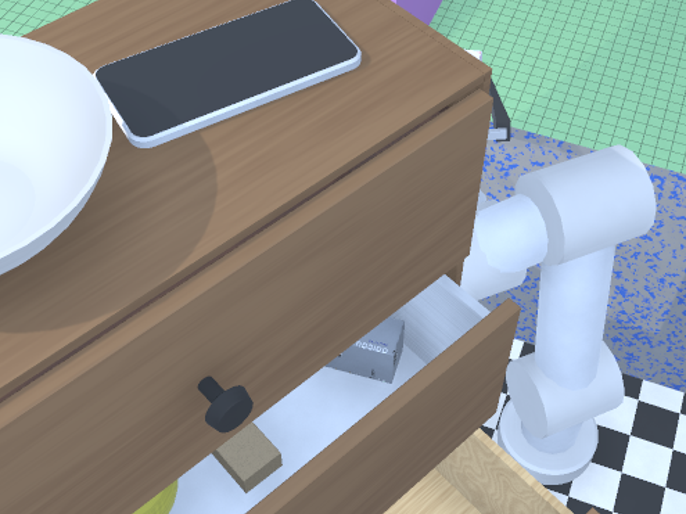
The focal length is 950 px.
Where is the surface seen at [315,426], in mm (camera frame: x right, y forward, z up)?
(-23, 784, -139)

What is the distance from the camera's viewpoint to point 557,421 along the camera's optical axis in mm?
996

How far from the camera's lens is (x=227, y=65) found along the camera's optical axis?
0.56 metres

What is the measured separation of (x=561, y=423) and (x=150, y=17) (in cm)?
62.6

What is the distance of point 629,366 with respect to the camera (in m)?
1.50

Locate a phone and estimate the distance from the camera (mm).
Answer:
(225, 71), 554 mm

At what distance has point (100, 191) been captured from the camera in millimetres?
508

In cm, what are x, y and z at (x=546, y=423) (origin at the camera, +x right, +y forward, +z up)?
(21.4, 99.1, -17.5)

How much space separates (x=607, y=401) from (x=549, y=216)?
0.28 metres

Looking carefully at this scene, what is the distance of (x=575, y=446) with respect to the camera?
3.607 feet

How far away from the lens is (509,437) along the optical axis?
3.636 feet

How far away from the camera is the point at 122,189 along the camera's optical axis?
1.670 ft

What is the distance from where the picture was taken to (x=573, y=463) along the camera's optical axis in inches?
42.78

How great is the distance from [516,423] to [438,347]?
38.0 cm

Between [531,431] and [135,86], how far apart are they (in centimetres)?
65.9
